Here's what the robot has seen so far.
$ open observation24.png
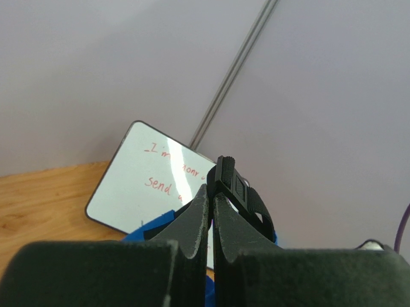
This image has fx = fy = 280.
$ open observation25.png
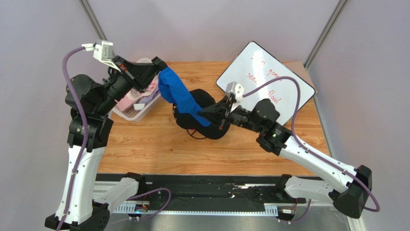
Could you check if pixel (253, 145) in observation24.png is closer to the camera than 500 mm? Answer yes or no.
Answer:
no
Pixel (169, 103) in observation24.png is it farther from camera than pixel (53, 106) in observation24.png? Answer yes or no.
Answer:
yes
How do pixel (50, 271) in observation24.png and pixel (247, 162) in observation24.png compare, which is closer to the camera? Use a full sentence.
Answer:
Of pixel (247, 162) in observation24.png and pixel (50, 271) in observation24.png, the one nearer the lens is pixel (50, 271) in observation24.png.
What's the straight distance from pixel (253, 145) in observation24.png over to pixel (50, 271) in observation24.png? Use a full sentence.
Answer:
The segment joining pixel (253, 145) in observation24.png and pixel (50, 271) in observation24.png has a length of 1006 mm.
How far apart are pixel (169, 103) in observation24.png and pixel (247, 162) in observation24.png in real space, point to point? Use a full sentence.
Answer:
The distance of pixel (169, 103) in observation24.png from pixel (247, 162) in observation24.png is about 358 mm.
